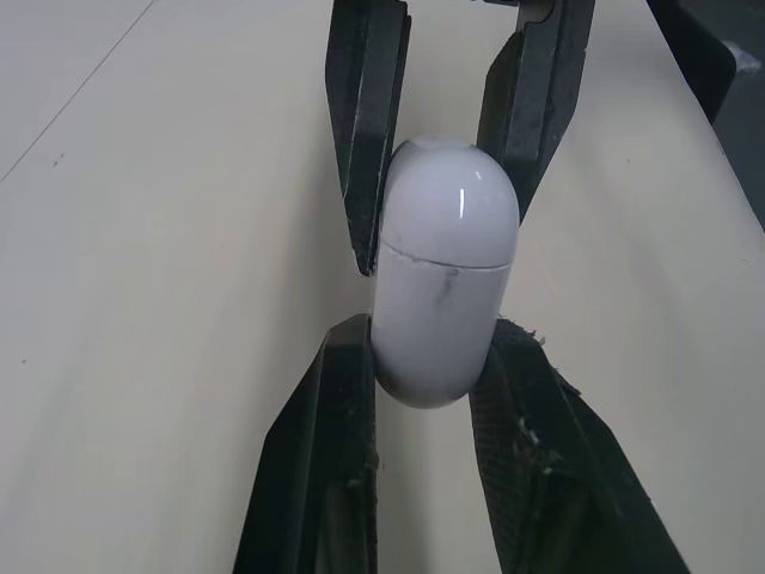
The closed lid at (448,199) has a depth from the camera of 0.07 metres.
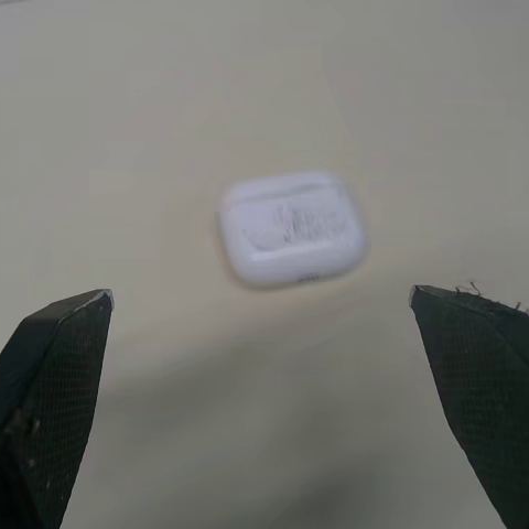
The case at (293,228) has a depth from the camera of 0.16 metres.
